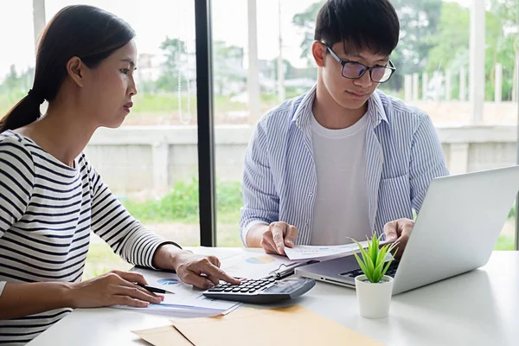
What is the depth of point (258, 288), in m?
1.240
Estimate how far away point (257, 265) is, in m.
1.490
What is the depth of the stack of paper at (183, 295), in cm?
121.3
